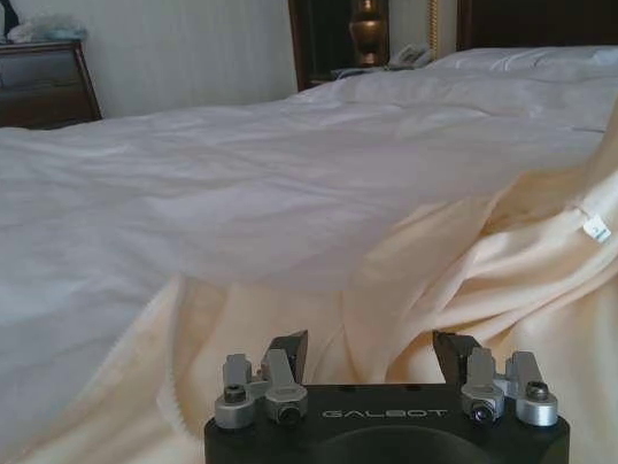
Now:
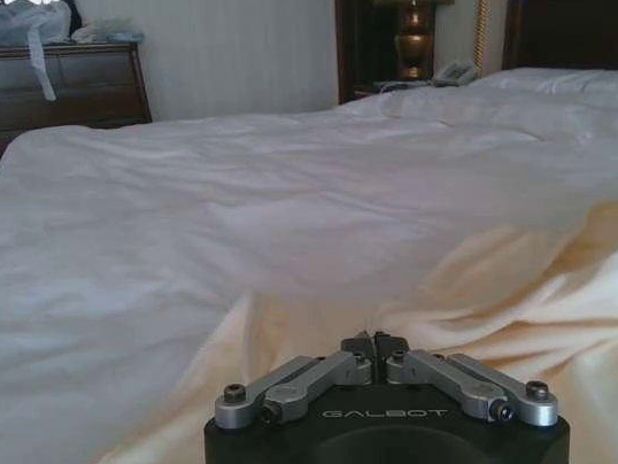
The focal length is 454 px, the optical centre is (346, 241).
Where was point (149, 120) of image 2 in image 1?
[98, 118]
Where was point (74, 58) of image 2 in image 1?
[11, 58]
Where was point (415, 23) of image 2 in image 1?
[368, 9]
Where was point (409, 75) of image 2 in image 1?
[366, 61]
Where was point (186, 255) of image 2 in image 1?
[117, 251]
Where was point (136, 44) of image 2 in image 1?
[79, 41]
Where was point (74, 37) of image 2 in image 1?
[10, 36]
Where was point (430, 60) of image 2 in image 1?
[385, 45]
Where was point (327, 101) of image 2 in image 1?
[286, 91]
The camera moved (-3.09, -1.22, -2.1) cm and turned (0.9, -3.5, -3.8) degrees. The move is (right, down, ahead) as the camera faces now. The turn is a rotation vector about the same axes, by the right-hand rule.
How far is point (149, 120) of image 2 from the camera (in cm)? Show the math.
In image 1: (98, 118)
Lens distortion: small
Without the rotation = (98, 118) rotated by (-0.9, 3.5, 3.8) degrees = (142, 114)
Parallax in x = 142 - 149 = -7 px, too small to triangulate
Depth by eye ≈ 275.4 cm
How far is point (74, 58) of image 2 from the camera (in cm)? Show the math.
In image 1: (11, 58)
Lens distortion: small
Without the rotation = (11, 58) rotated by (-0.9, 3.5, 3.8) degrees = (66, 54)
Parallax in x = 66 - 74 = -8 px, too small to triangulate
Depth by eye ≈ 243.8 cm
